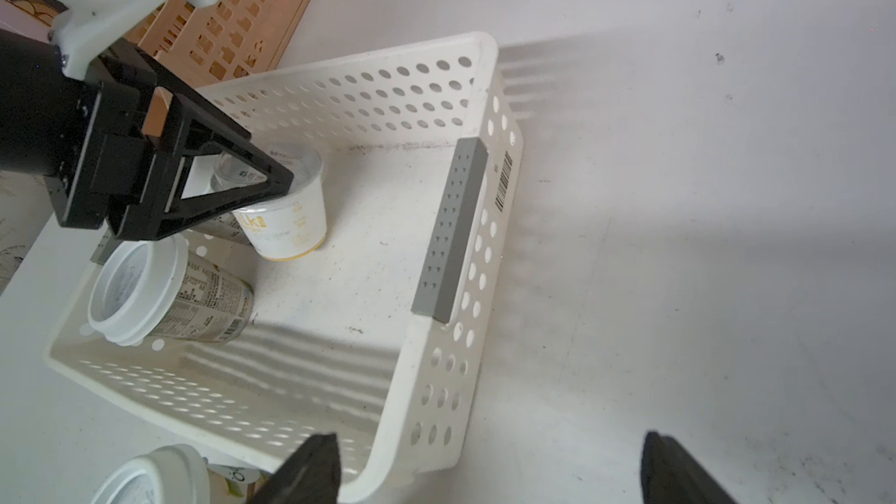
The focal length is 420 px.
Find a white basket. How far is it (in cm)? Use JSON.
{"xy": [346, 365], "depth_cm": 27.4}
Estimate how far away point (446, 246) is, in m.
0.19
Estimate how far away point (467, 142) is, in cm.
20.4
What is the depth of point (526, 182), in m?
0.28
